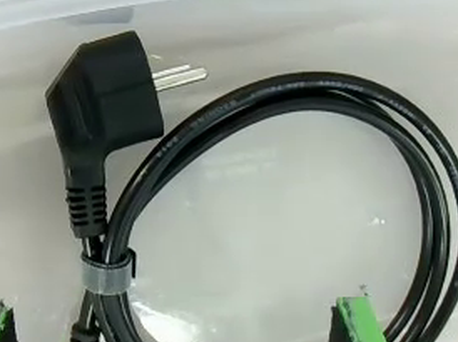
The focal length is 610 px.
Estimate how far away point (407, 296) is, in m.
0.27
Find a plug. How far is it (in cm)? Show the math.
Position in the image: (102, 104)
Endpoints: (45, 94), (128, 146)
Apparent size = √((128 − 45)² + (146 − 94)²) = 98 px
Real size ≈ 3.2 cm
Depth = focal length × real size / apparent size = 610 × 3.2 / 98 = 19.9 cm
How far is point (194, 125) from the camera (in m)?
0.20
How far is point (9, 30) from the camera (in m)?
0.18
